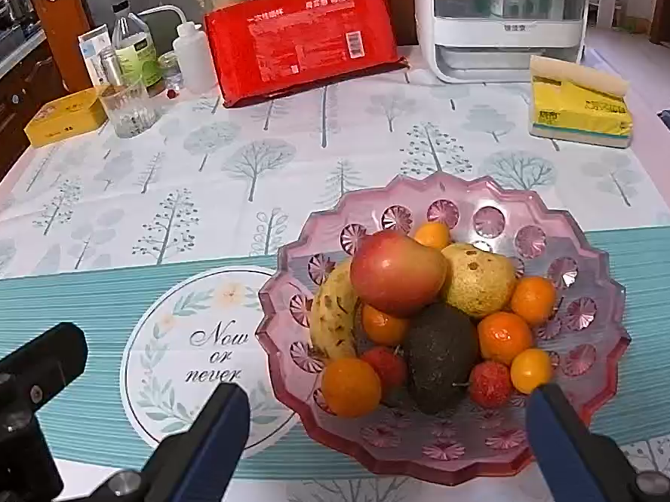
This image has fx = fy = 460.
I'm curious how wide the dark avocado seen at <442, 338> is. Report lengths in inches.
2.0 in

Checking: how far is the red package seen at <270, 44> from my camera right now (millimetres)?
617 mm

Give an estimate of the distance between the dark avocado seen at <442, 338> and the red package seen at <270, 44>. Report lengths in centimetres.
52.7 cm

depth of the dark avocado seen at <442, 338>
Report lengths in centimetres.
32.4 cm

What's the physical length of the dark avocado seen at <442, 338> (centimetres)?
7.8 cm

